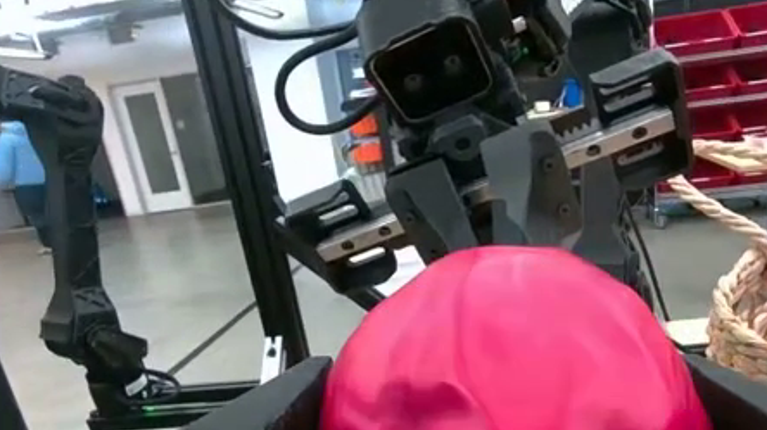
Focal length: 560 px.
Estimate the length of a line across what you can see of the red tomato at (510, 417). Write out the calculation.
Physical size ~ 6.1 cm
Edge pixels: (320, 418), (707, 416)
Size in pixels = sqrt((707 - 320)**2 + (418 - 416)**2) = 387 px
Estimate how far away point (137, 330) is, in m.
3.509
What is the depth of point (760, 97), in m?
3.562
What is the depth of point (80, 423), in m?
2.454
